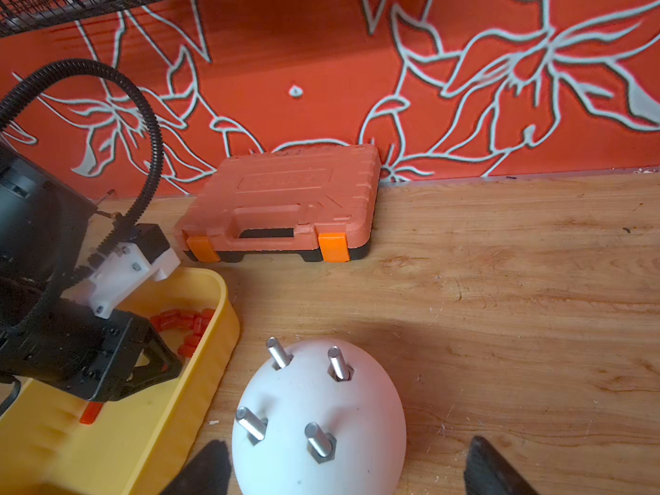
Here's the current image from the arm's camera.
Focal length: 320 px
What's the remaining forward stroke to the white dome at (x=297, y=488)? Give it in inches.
1.5 in
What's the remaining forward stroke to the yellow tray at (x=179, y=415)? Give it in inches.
5.0 in
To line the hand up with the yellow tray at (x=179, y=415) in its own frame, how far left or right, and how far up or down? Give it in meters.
left: 0.145 m, then down: 0.132 m
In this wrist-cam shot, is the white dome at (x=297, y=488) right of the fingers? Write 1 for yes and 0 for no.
0
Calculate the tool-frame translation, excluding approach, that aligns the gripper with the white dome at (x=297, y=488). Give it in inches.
left: 1.1 in, then down: 3.0 in
